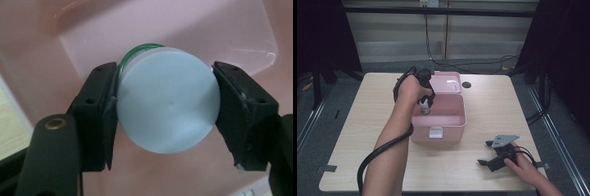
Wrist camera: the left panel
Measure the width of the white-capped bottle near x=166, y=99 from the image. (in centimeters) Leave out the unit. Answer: 3.9
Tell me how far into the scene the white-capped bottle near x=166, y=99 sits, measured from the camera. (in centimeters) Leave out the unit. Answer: 9.2
